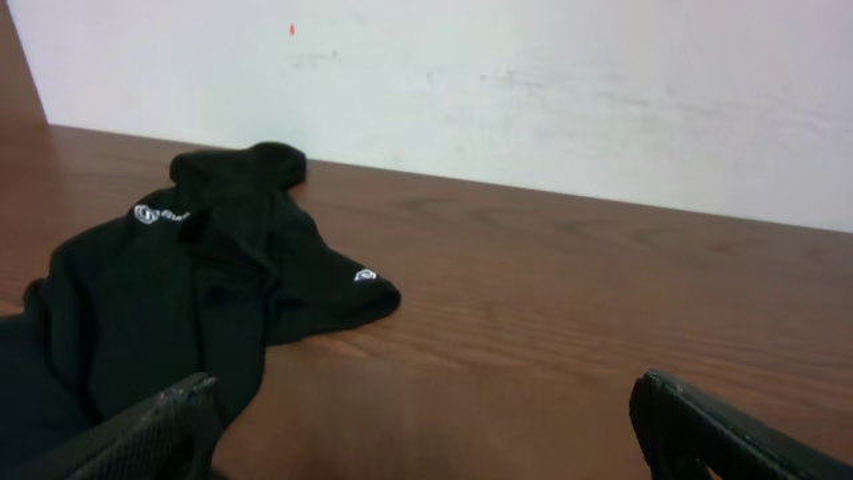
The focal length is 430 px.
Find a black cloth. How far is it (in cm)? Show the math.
Location: (205, 279)
Edge pixels: (62, 384), (310, 217)
Span in the image = sqrt((310 - 62)**2 + (384 - 217)**2) = 299 px
Real span ~ 24.1 cm
Distance = focal length * real span / span in the image = 430 * 24.1 / 299 = 34.7 cm
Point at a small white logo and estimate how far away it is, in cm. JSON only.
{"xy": [365, 274], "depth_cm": 37.1}
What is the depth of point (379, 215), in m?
0.497
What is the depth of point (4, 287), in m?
0.325
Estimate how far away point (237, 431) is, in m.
0.253
